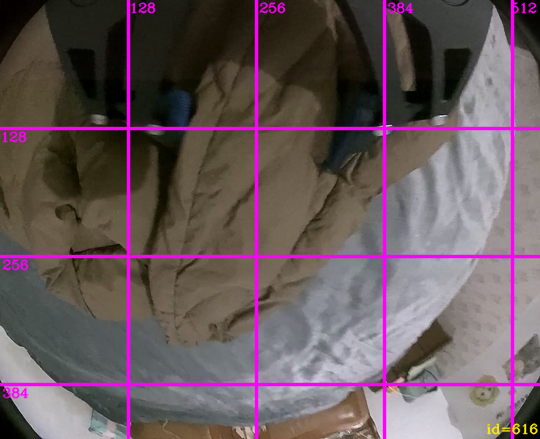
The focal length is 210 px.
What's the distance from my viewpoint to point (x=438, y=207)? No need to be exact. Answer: Approximately 20 centimetres.
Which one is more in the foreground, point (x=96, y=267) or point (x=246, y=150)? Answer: That would be point (x=246, y=150).
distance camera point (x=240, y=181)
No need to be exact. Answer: I'd estimate 9 centimetres.
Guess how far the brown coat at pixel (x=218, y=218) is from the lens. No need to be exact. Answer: Somewhere near 10 centimetres.
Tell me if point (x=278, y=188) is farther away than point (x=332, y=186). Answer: No.
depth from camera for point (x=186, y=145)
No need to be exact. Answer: The depth is 8 centimetres.
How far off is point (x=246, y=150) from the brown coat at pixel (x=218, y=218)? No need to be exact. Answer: They're about 4 centimetres apart.
